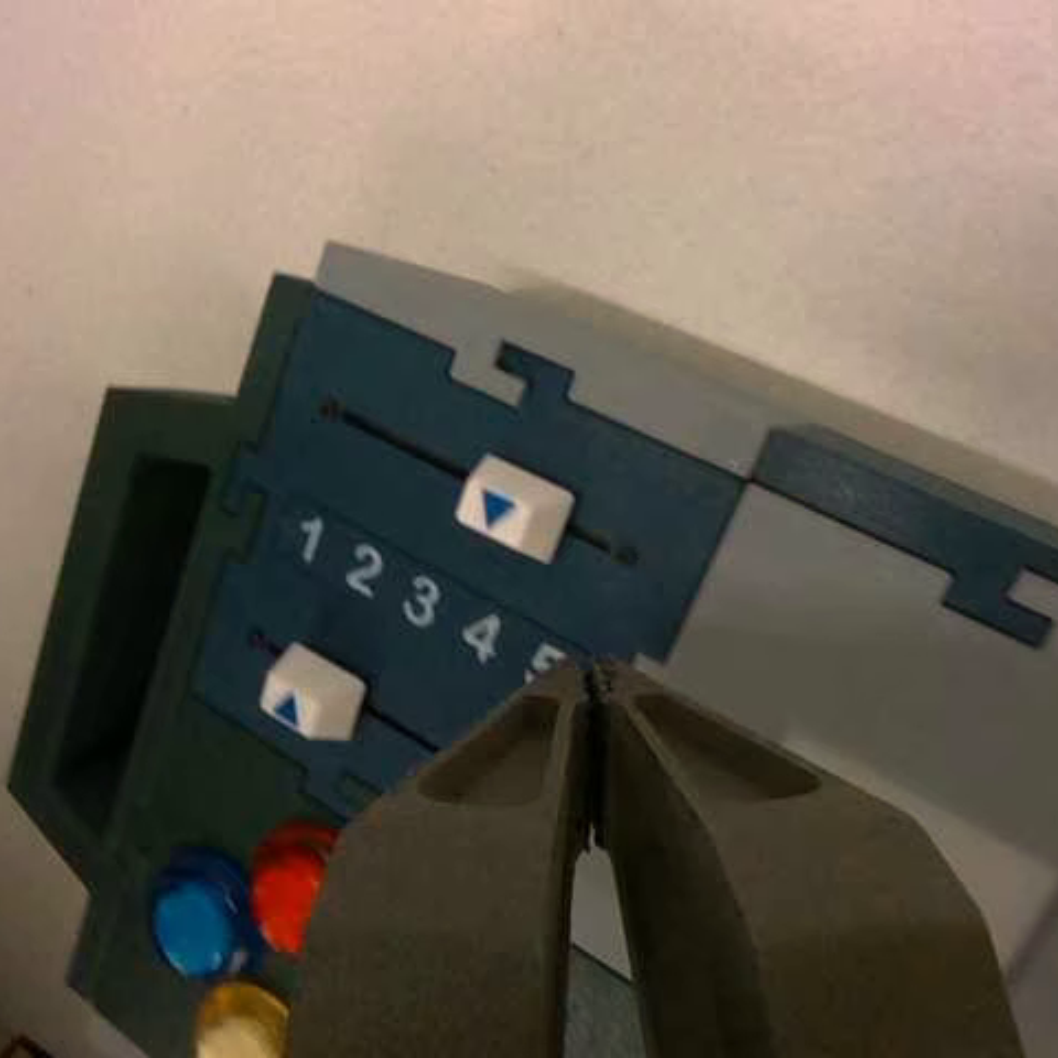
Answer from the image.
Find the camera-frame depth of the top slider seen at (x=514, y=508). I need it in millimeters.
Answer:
167
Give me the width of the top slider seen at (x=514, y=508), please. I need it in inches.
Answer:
0.8
